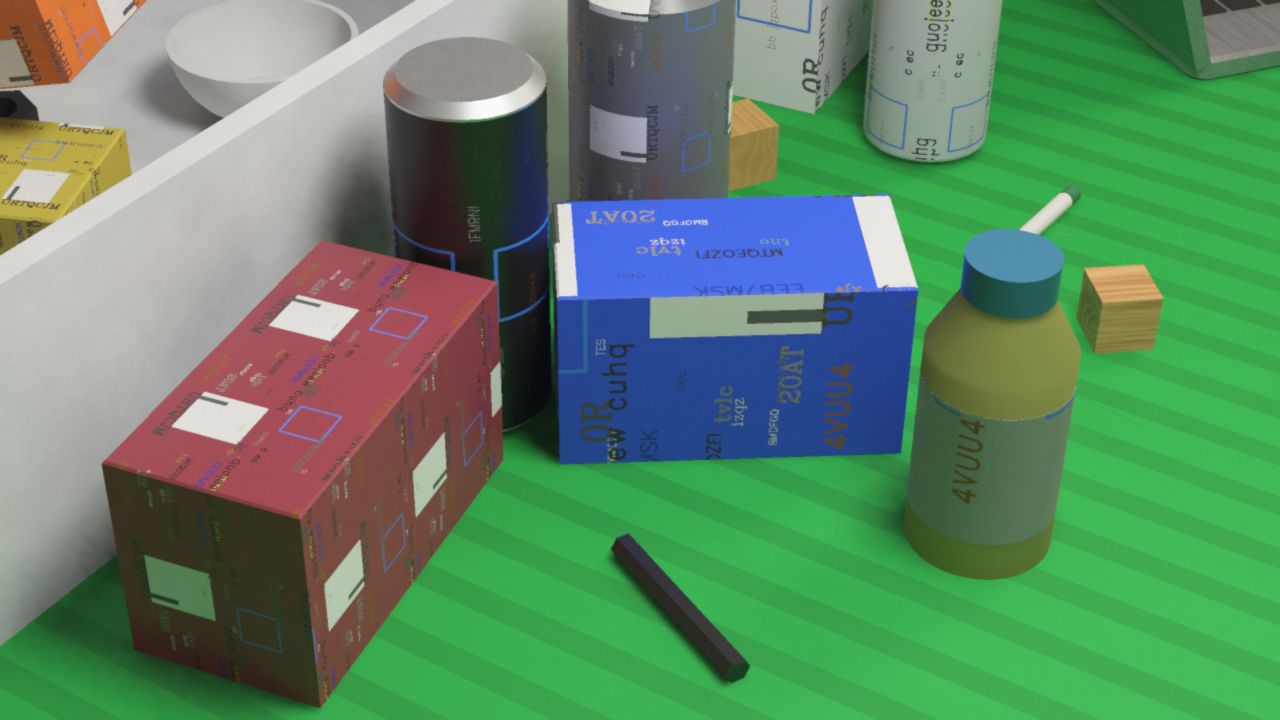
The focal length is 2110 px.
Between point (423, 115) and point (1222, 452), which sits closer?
point (423, 115)

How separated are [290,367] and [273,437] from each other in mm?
35

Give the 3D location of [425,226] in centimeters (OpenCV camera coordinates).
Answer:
(-7.0, -4.4, 69.2)

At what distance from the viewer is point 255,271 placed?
2.319 ft

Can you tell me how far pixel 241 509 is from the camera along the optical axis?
1.963 feet

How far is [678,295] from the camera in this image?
694 mm

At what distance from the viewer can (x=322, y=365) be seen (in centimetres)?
65.0

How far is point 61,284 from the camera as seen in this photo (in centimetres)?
62.7

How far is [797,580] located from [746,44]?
0.33 m

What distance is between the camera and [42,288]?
620 millimetres

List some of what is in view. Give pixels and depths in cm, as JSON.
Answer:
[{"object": "box", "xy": [308, 470], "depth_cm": 60.8}]

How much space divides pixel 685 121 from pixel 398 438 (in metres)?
0.18

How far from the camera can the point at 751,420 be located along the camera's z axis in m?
0.73

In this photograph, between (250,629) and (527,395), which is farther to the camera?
(527,395)

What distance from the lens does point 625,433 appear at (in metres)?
0.72

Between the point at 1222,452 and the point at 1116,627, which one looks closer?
the point at 1116,627

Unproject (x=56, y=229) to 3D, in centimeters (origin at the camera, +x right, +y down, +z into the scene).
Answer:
(-17.4, -3.9, 62.9)

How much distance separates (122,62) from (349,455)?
41.4cm
